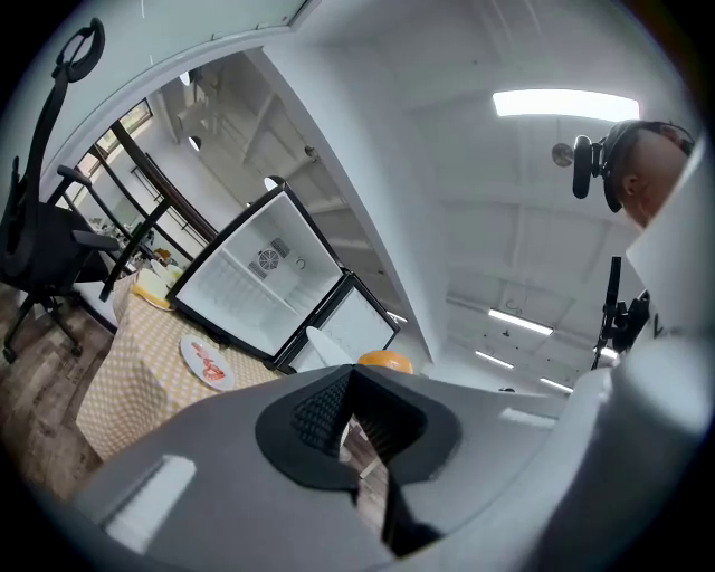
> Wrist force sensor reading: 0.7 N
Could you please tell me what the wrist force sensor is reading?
The wrist force sensor is reading 0.7 N.
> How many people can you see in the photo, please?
There is one person in the photo.
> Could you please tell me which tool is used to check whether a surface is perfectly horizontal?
A spirit level.
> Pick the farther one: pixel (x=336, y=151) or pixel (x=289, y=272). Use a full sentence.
Of the pair pixel (x=336, y=151) and pixel (x=289, y=272), the one farther out is pixel (x=336, y=151).
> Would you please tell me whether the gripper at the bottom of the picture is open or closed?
It is open.
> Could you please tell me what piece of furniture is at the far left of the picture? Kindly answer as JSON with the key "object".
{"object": "black office chair"}
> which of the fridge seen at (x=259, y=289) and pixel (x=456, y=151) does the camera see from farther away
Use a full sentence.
In terms of distance to the camera, between the fridge seen at (x=259, y=289) and pixel (x=456, y=151) the larger belongs to pixel (x=456, y=151).
